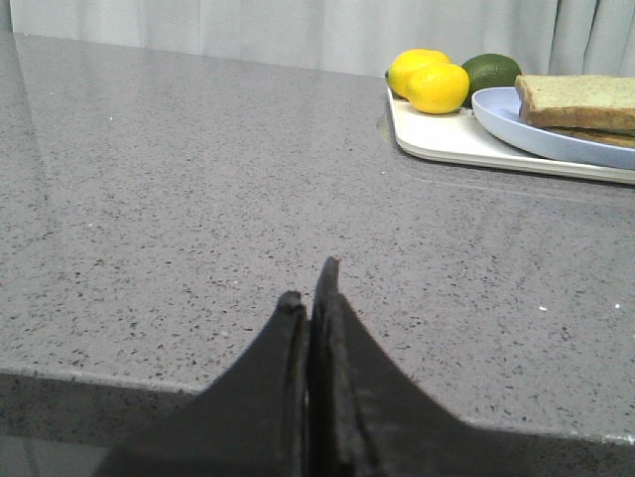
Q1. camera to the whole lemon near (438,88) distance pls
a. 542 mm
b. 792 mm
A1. a.

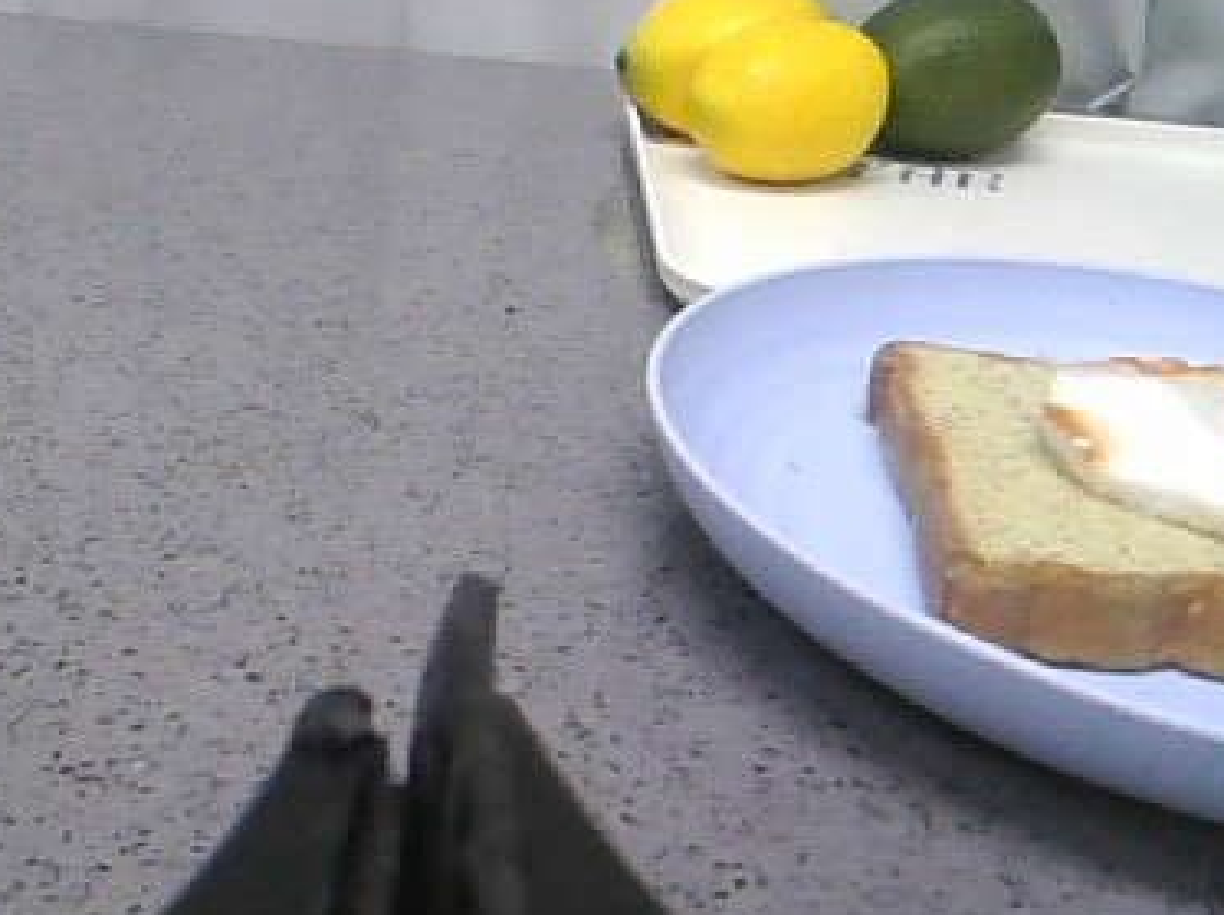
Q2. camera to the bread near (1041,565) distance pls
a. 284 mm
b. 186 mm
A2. a.

